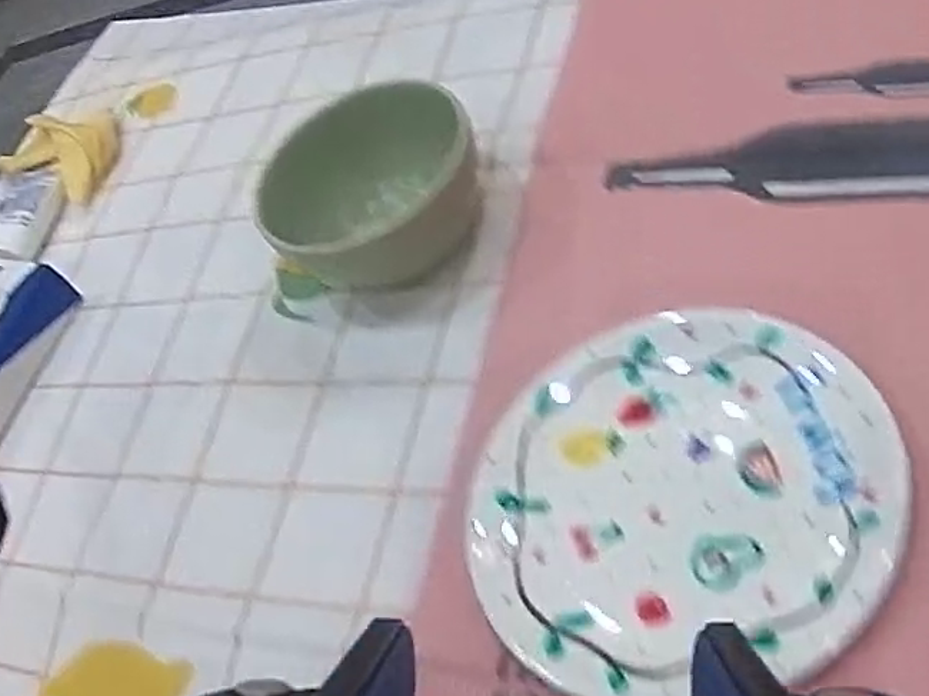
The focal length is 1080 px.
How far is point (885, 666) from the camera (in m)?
0.30
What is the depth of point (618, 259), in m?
0.41
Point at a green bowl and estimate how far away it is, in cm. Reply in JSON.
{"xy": [339, 192], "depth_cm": 45.2}
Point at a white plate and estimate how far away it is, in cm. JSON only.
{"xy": [696, 469], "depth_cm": 34.8}
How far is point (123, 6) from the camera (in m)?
1.59
